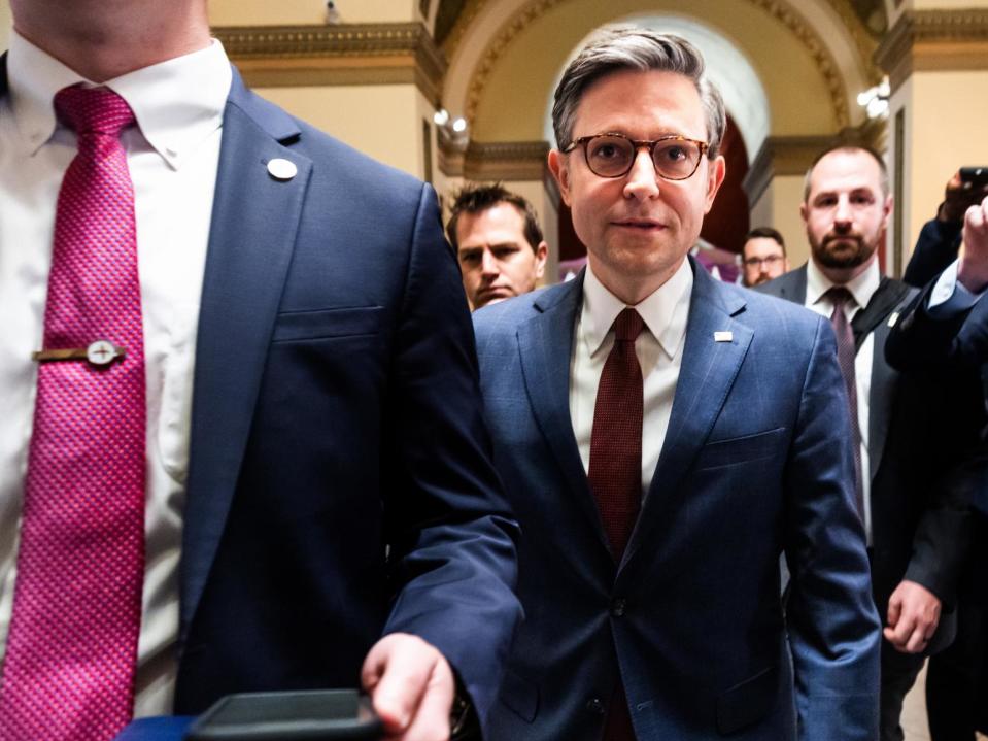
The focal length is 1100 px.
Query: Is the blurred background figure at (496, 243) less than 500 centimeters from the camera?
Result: Yes.
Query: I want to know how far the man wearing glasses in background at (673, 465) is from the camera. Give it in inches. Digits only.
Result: 48.6
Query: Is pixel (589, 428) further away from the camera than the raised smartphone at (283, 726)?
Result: Yes.
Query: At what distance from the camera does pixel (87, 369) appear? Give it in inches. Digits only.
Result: 34.2
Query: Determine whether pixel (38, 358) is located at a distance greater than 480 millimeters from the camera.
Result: Yes.
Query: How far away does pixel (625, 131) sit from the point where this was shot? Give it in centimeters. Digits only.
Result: 128.6
